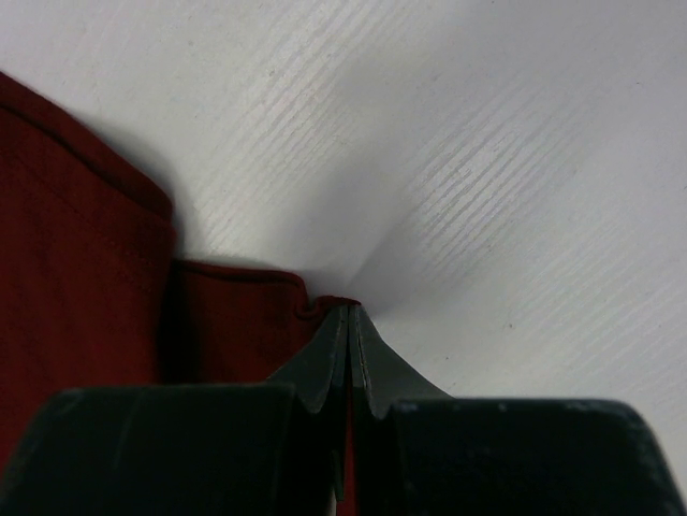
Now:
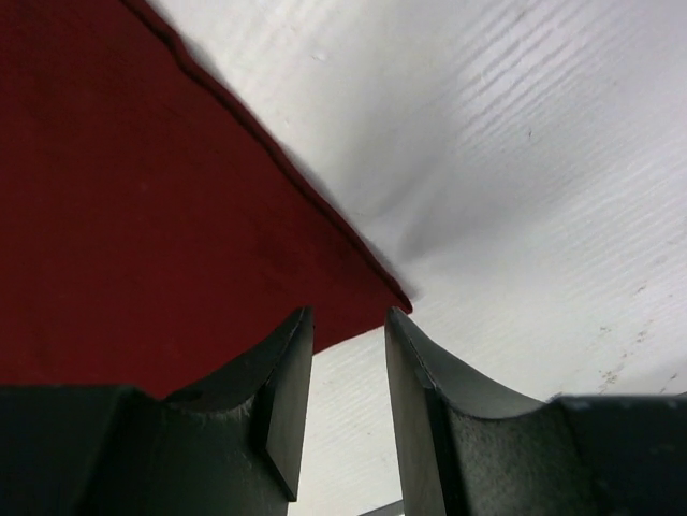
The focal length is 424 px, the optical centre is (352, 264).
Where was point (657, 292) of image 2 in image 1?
out of view
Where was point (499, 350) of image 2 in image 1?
out of view
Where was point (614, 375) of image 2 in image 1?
out of view
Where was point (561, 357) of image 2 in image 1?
out of view
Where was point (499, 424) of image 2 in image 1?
on the gripper
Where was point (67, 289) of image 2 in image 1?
out of view
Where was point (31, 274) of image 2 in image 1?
out of view
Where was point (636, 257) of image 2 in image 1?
out of view
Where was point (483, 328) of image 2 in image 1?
out of view
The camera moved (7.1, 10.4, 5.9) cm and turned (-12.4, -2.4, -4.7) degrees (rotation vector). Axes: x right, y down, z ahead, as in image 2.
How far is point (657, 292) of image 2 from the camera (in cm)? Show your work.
Match in image 1: out of view, so can't triangulate
Depth: about 15.9 cm
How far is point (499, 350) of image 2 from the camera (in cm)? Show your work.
Match in image 1: out of view, so can't triangulate
Depth: about 18.6 cm
